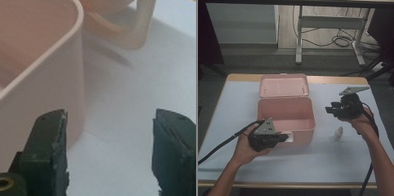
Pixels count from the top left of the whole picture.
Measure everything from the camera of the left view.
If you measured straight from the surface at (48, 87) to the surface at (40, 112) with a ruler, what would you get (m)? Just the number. 0.017
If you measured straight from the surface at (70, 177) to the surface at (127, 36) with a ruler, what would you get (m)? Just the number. 0.155
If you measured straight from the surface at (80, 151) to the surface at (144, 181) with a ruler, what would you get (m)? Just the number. 0.059
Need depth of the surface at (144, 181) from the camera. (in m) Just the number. 0.243
